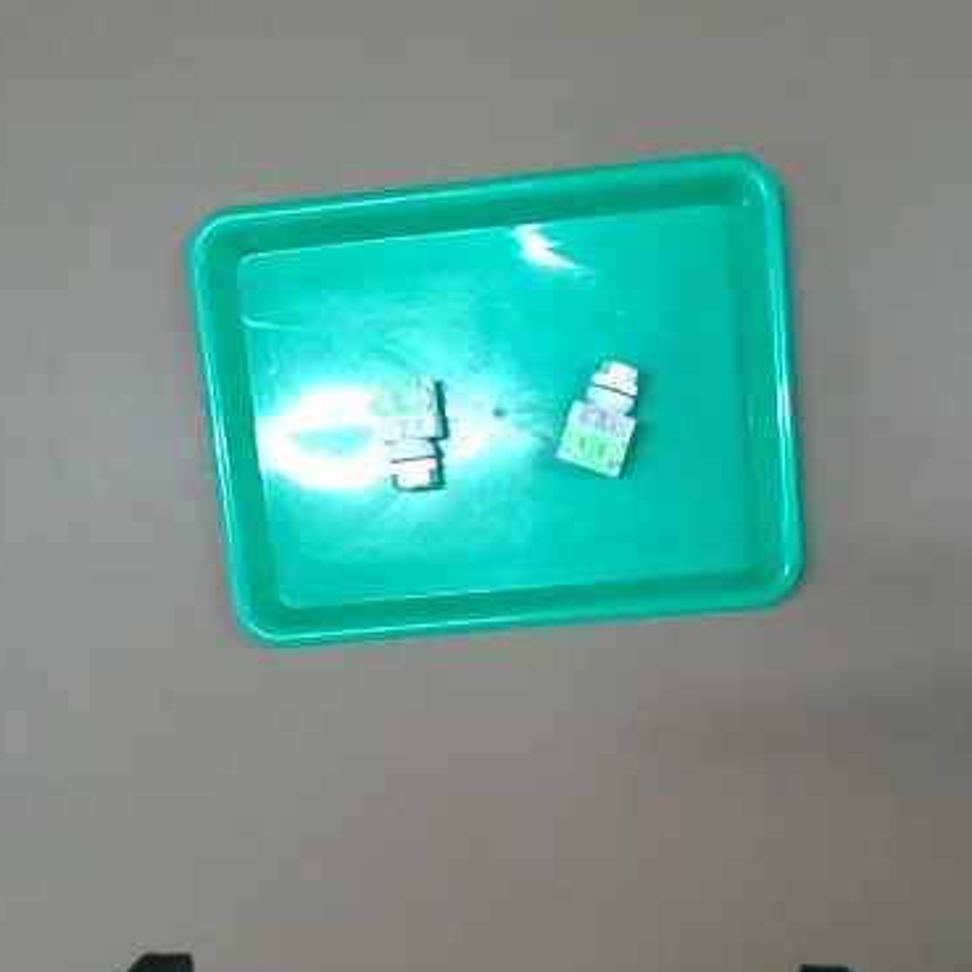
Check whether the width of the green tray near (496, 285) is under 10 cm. No.
